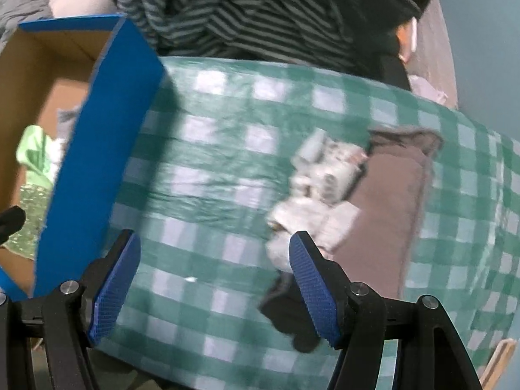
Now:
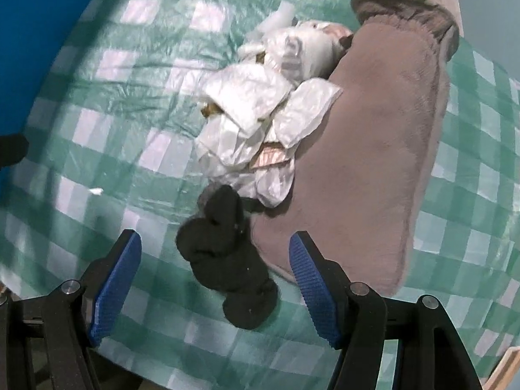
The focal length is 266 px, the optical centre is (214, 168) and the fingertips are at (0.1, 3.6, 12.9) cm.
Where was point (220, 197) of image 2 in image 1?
[289, 282]
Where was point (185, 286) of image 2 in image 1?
[262, 333]
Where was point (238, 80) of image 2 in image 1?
[295, 209]
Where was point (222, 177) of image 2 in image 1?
[289, 269]
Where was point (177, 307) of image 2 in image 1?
[257, 347]
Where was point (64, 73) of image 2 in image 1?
[139, 184]
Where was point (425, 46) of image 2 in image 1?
[417, 166]
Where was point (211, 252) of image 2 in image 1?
[290, 315]
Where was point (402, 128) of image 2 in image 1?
[399, 228]
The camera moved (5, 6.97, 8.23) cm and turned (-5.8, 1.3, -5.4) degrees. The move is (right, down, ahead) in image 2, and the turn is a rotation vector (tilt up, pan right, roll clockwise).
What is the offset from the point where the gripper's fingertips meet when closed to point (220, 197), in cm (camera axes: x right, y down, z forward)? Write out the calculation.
In image 1: (289, 282)
Lens distortion: too large to triangulate
Depth by eye ≈ 13.4 cm
Right of the camera = (x - centre x) * depth / focal length = (220 - 214) * 13.4 / 266 = 0.3 cm
Down from the camera = (y - centre y) * depth / focal length = (197 - 168) * 13.4 / 266 = 1.5 cm
Offset = (right, down, depth) - fingertips = (0.3, 1.5, 13.4) - (0.1, 3.6, 12.9) = (0.2, -2.1, 0.5) cm
Between the fingers? no
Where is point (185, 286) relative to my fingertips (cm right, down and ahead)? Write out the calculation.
In image 1: (262, 333)
Lens distortion: too large to triangulate
Depth by eye ≈ 17.4 cm
Right of the camera ≈ -2.1 cm
Down from the camera ≈ 8.4 cm
Offset = (right, down, depth) - fingertips = (-2.1, 8.4, 17.4) - (0.1, 3.6, 12.9) = (-2.2, 4.8, 4.5) cm
Between the fingers? no
